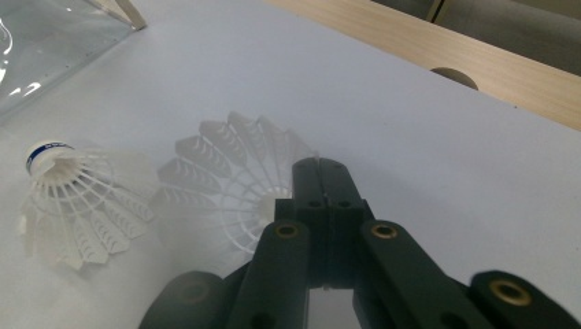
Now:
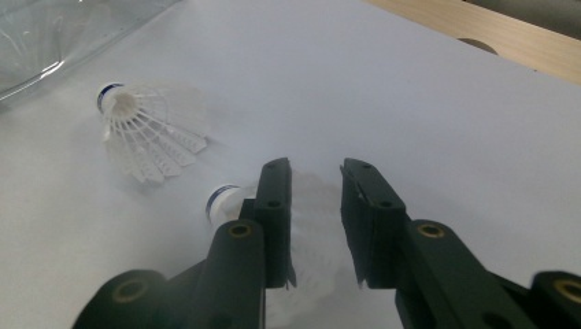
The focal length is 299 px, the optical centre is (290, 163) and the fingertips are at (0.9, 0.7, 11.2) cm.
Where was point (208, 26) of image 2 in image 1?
[165, 62]
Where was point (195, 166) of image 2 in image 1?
[146, 238]
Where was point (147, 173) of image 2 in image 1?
[86, 253]
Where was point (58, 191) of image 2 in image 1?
out of view
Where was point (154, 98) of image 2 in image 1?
[97, 159]
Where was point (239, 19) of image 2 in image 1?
[199, 54]
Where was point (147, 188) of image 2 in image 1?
[87, 270]
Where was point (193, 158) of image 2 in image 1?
[145, 227]
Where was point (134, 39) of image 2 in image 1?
[81, 79]
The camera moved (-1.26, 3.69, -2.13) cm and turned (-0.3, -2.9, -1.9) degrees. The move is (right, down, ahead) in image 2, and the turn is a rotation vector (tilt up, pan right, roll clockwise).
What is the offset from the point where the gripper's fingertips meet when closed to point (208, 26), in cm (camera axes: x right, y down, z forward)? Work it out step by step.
Match in image 1: (165, 62)
Lens distortion: small
With the camera's turn undone = (165, 62) rotated by (0.3, 2.9, 1.9) degrees = (186, 58)
Disparity in y = 58 - 26 = 32 px
Pixels from centre = 58 - 163 = -105 px
Depth = (focal length × move down - pixels from centre × move ahead) / disparity = (299 × 3.69 - (-105) × (-2.13)) / 32 = (1103.31 - 223.65) / 32 = 879.66 / 32 = 27.5 cm
Right of the camera = (x - centre x) × depth / focal length = (208 - 290) × 27.5 / 299 = -7.5 cm
Down from the camera = (y - centre y) × depth / focal length = (26 - 163) × 27.5 / 299 = -12.6 cm
Offset = (right, down, depth) - fingertips = (-7.5, -12.6, 27.5) - (0.9, 0.7, 11.2) = (-8.4, -13.3, 16.3) cm
Would closing now pinch that exact spot? no
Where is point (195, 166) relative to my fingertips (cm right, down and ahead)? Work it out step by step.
Match in image 1: (146, 238)
Lens distortion: small
With the camera's turn undone = (146, 238) rotated by (0.3, 2.9, 1.9) degrees = (162, 230)
Disparity in y = 230 - 166 = 64 px
Pixels from centre = 230 - 163 = 67 px
Depth = (focal length × move down - pixels from centre × move ahead) / disparity = (299 × 3.69 - 67 × (-2.13)) / 64 = (1103.31 - (-142.71)) / 64 = 1246.02 / 64 = 19.5 cm
Right of the camera = (x - centre x) × depth / focal length = (195 - 290) × 19.5 / 299 = -6.2 cm
Down from the camera = (y - centre y) × depth / focal length = (166 - 163) × 19.5 / 299 = 0.2 cm
Offset = (right, down, depth) - fingertips = (-6.2, 0.2, 19.5) - (0.9, 0.7, 11.2) = (-7.1, -0.5, 8.3) cm
Would closing now pinch that exact spot? no
